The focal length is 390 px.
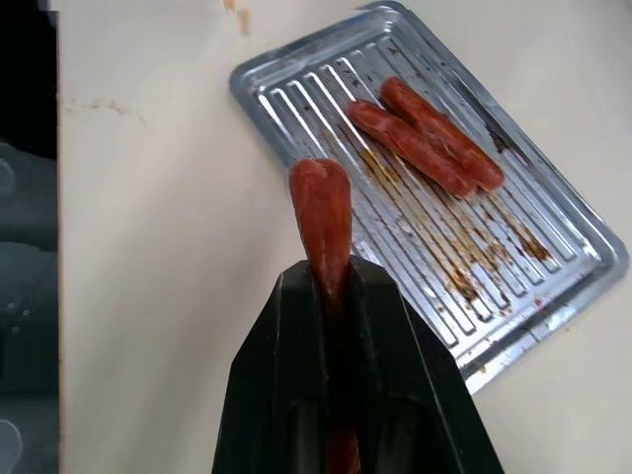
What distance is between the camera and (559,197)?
0.236m

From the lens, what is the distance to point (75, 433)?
0.613 feet

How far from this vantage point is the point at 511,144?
9.57 inches

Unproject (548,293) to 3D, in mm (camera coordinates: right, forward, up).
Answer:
(135, 219, -32)

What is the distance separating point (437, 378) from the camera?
6.0cm

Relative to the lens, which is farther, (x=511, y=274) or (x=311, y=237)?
(x=511, y=274)

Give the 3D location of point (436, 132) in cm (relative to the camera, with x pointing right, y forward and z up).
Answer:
(7.4, 22.9, 6.1)

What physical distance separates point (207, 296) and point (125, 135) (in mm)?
110

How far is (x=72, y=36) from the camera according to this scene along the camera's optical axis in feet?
0.819

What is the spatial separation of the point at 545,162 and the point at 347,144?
0.124m

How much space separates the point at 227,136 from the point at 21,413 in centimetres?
28.3

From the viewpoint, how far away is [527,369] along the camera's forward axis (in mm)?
211

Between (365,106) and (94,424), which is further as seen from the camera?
(365,106)

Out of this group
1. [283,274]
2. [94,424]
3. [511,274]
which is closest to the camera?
[283,274]

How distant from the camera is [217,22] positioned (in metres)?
0.263

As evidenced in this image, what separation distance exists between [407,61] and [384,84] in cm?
3.3

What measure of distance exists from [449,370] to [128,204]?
0.206m

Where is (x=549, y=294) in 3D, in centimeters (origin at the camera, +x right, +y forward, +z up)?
(13.5, 21.9, -3.3)

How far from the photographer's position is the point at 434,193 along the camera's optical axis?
23.2cm

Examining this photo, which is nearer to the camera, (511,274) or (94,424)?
(94,424)

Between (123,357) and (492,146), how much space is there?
24.5 centimetres

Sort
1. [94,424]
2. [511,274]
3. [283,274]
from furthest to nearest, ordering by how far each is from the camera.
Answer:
[511,274]
[94,424]
[283,274]

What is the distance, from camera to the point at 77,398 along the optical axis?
0.623ft
